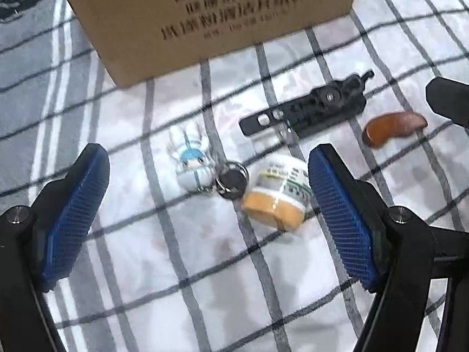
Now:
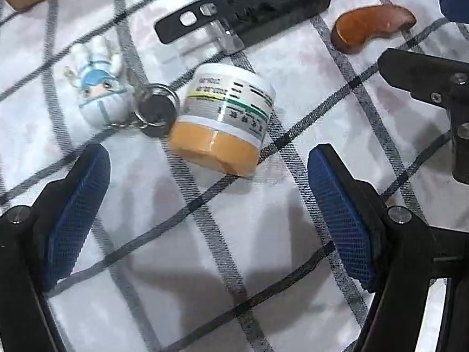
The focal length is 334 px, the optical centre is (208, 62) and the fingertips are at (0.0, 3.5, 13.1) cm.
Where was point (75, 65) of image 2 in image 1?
[173, 141]
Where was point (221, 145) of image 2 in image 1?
[279, 208]
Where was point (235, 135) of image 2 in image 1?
[290, 203]
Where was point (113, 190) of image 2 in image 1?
[191, 234]
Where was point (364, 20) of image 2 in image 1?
[388, 124]
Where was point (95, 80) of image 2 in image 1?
[192, 155]
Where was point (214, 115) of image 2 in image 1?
[277, 189]
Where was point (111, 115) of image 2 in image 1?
[201, 182]
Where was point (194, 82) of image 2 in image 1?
[264, 164]
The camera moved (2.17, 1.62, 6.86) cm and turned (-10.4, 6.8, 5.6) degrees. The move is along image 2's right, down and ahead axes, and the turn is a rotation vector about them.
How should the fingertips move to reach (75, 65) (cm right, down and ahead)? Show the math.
Same point in image 1: (173, 141)
Lens distortion: too large to triangulate
Estimated depth: about 17.2 cm
Right of the camera: about -7.2 cm
Down from the camera: about 0.2 cm
From the fingertips = (right, down, depth) - fingertips = (-7.2, 0.2, 17.2) - (0.0, 3.5, 13.1) = (-7.2, -3.3, 4.1) cm
Between the fingers? no
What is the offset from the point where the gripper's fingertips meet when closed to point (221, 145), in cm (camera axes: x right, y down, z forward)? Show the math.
Same point in image 1: (279, 208)
Lens distortion: too large to triangulate
Estimated depth: about 12.5 cm
Right of the camera = (x - centre x) * depth / focal length = (221 - 208) * 12.5 / 334 = 0.5 cm
Down from the camera = (y - centre y) * depth / focal length = (145 - 62) * 12.5 / 334 = 3.1 cm
From the fingertips = (right, down, depth) - fingertips = (0.5, 3.1, 12.5) - (0.0, 3.5, 13.1) = (0.5, -0.4, -0.6) cm
Between the fingers? yes
